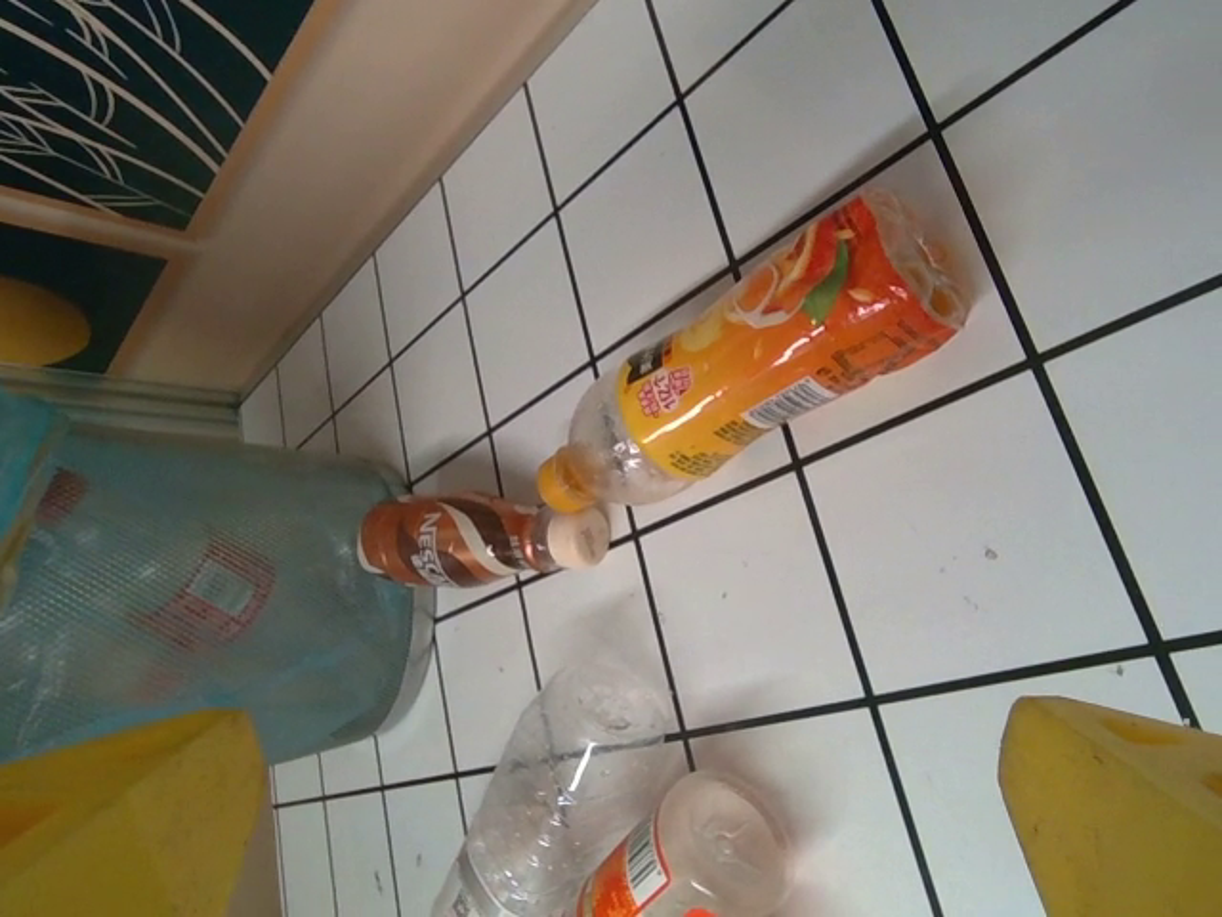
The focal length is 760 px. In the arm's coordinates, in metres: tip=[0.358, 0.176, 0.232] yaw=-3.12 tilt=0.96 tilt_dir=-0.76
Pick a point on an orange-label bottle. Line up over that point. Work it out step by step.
Orange-label bottle: pixel (860, 297)
Spot straight below the gripper: (1100, 636)
Offset right in the image ≈ -0.042 m
Offset up in the image ≈ 0.110 m
Image right, in the arm's axes = (cos(yaw), sin(yaw)) = (cos(-3.12), sin(-3.12)) = (-1.000, -0.022)
Image up, in the arm's axes = (-sin(yaw), cos(yaw)) = (0.022, -1.000)
Move = offset right · image right + offset up · image up = -0.042 · (-1.000, -0.022) + 0.110 · (0.022, -1.000) = (0.044, -0.109) m
Target = tip + move = (0.358, 0.176) + (0.044, -0.109) = (0.402, 0.067) m
Length of the move = √(0.044² + (-0.109)²) = 0.118 m
Lined up to begin with (within 0.02 m)? 0.118 ≥ 0.02, so no
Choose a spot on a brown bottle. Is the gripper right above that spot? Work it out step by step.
Brown bottle: pixel (464, 539)
Spot straight below the gripper: (1100, 636)
Offset right in the image ≈ -0.281 m
Offset up in the image ≈ 0.044 m
Image right, in the arm's axes = (cos(yaw), sin(yaw)) = (cos(-3.12), sin(-3.12)) = (-1.000, -0.022)
Image up, in the arm's axes = (-sin(yaw), cos(yaw)) = (0.022, -1.000)
Move = offset right · image right + offset up · image up = -0.281 · (-1.000, -0.022) + 0.044 · (0.022, -1.000) = (0.282, -0.038) m
Target = tip + move = (0.358, 0.176) + (0.282, -0.038) = (0.640, 0.138) m
Length of the move = √(0.282² + (-0.038)²) = 0.285 m
Lined up (within 0.02 m)? 0.285 ≥ 0.02, so no
